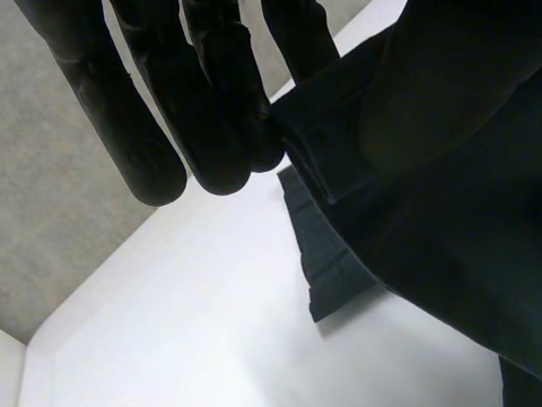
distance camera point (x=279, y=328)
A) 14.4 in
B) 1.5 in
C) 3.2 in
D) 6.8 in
A
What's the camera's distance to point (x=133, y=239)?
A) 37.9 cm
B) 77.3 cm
B
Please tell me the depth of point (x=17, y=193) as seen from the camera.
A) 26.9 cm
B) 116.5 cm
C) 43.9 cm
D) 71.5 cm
D
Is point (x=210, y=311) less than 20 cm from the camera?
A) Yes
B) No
B
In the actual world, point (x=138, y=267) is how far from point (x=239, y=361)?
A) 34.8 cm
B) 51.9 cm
A
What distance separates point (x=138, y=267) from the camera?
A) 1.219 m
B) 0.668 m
B
